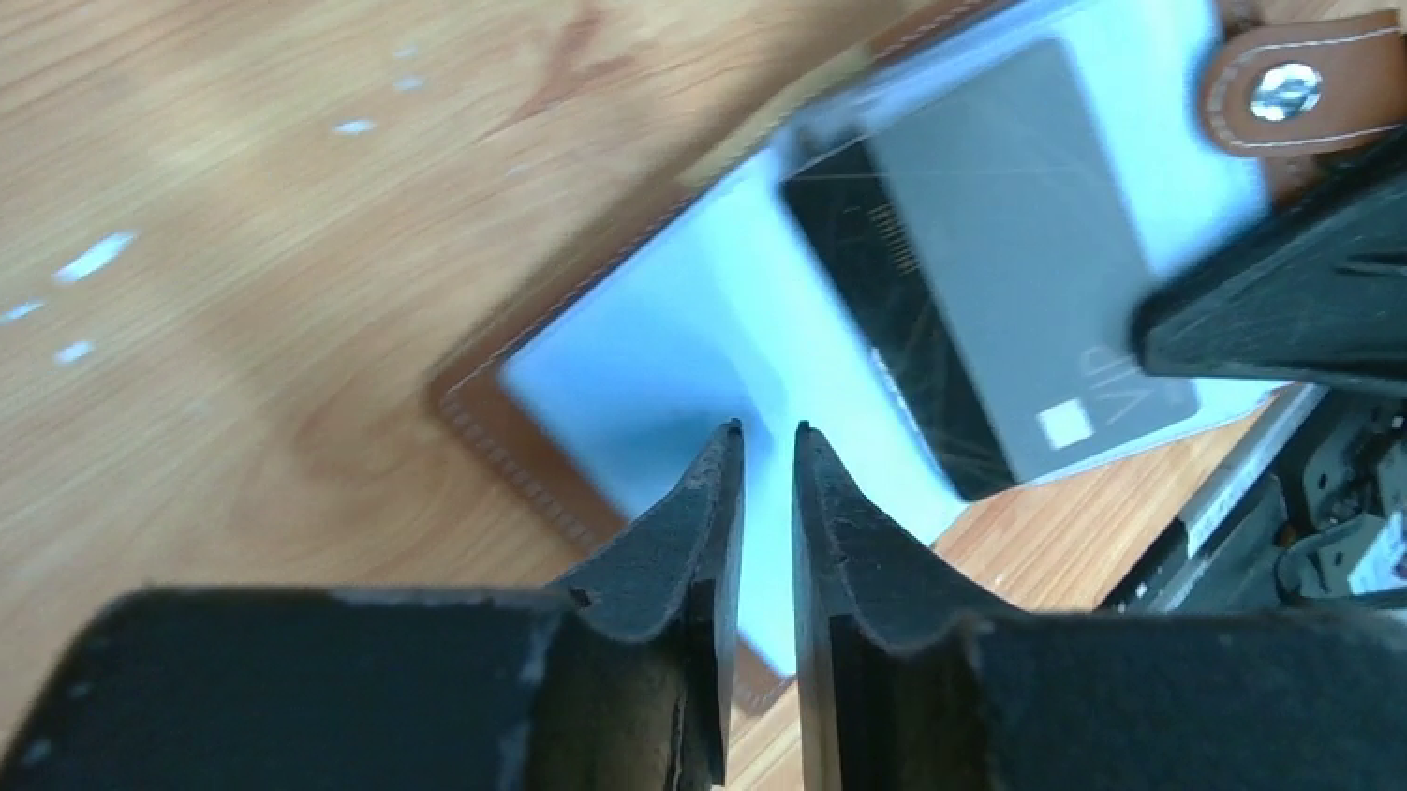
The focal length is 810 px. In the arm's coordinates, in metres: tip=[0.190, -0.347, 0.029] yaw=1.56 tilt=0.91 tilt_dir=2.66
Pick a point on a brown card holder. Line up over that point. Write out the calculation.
Brown card holder: at (1349, 45)
Going straight down, the gripper lands at: (756, 438)
Gap right in the picture ≈ 0.067 m
Gap up in the picture ≈ 0.069 m
Picture right, in the arm's axes = (cos(yaw), sin(yaw)) = (cos(1.56), sin(1.56)) = (0.011, 1.000)
Picture up, in the arm's axes = (-sin(yaw), cos(yaw)) = (-1.000, 0.011)
Move = gap right × picture right + gap up × picture up = 0.067 × (0.011, 1.000) + 0.069 × (-1.000, 0.011) = (-0.068, 0.068) m
Goal = tip + move = (0.190, -0.347) + (-0.068, 0.068) = (0.122, -0.279) m
Distance to move = √((-0.068)² + 0.068²) = 0.096 m
Lined up before moving (within 0.02 m)? 0.096 ≥ 0.02, so no
